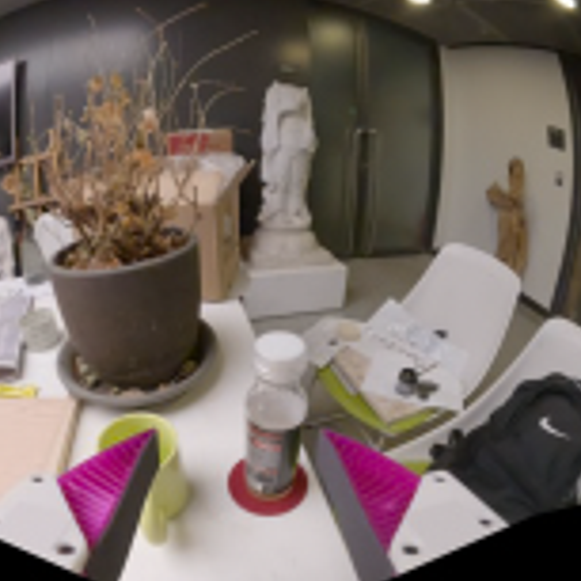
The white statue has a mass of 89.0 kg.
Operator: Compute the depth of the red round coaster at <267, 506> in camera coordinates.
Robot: Somewhere near 1 ft.
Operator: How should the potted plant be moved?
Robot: Keep it upright; avoid the brittle stems.
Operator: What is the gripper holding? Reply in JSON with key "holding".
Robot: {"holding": null}
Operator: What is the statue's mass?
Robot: 89.0 kg
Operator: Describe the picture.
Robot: A gripper with magenta pads reaches over a white table holding a dried potted plant, a mug and a bottle, with chairs, a backpack and a statue beyond.
